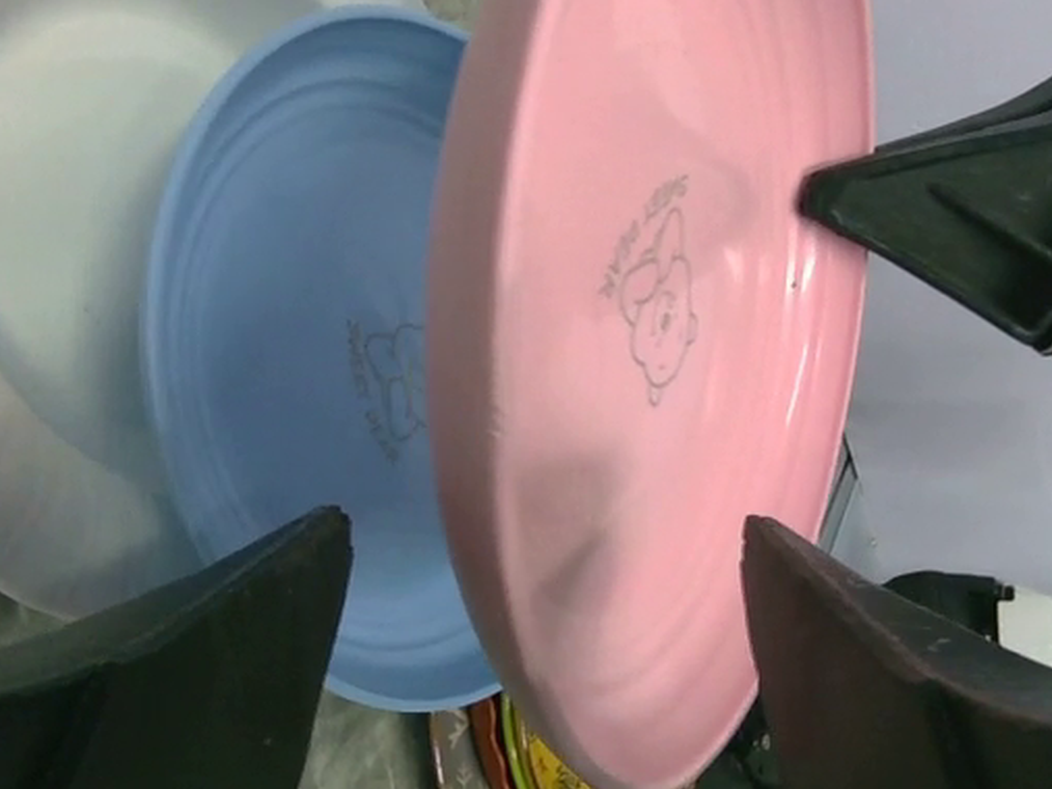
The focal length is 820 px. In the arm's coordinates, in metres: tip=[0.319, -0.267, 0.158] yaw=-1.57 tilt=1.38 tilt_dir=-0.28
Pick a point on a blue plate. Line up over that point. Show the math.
Blue plate: pixel (285, 291)
Where the gripper would land: (543, 529)
Offset right in the image ≈ -0.007 m
Offset up in the image ≈ 0.073 m
Image right, in the arm's axes = (cos(yaw), sin(yaw)) = (cos(-1.57), sin(-1.57)) = (0.001, -1.000)
Image up, in the arm's axes = (-sin(yaw), cos(yaw)) = (1.000, 0.001)
Move = offset right × image right + offset up × image up = -0.007 × (0.001, -1.000) + 0.073 × (1.000, 0.001) = (0.073, 0.007) m
Target = tip + move = (0.319, -0.267) + (0.073, 0.007) = (0.392, -0.260) m
Length of the move = √(0.073² + 0.007²) = 0.073 m
Already lined up (within 0.02 m)? 0.073 ≥ 0.02, so no
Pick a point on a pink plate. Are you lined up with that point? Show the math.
Pink plate: pixel (642, 322)
Where the gripper would land: (543, 529)
Offset right in the image ≈ 0.016 m
Offset up in the image ≈ 0.046 m
Image right, in the arm's axes = (cos(yaw), sin(yaw)) = (cos(-1.57), sin(-1.57)) = (0.001, -1.000)
Image up, in the arm's axes = (-sin(yaw), cos(yaw)) = (1.000, 0.001)
Move = offset right × image right + offset up × image up = 0.016 × (0.001, -1.000) + 0.046 × (1.000, 0.001) = (0.046, -0.016) m
Target = tip + move = (0.319, -0.267) + (0.046, -0.016) = (0.365, -0.283) m
Length of the move = √(0.046² + (-0.016)²) = 0.049 m
Lined up (within 0.02 m)? 0.049 ≥ 0.02, so no
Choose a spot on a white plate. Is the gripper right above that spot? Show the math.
White plate: pixel (69, 48)
Where the gripper would land: (543, 529)
Offset right in the image ≈ -0.069 m
Offset up in the image ≈ 0.106 m
Image right, in the arm's axes = (cos(yaw), sin(yaw)) = (cos(-1.57), sin(-1.57)) = (0.001, -1.000)
Image up, in the arm's axes = (-sin(yaw), cos(yaw)) = (1.000, 0.001)
Move = offset right × image right + offset up × image up = -0.069 × (0.001, -1.000) + 0.106 × (1.000, 0.001) = (0.106, 0.069) m
Target = tip + move = (0.319, -0.267) + (0.106, 0.069) = (0.425, -0.198) m
Length of the move = √(0.106² + 0.069²) = 0.126 m
Lined up (within 0.02 m)? 0.126 ≥ 0.02, so no
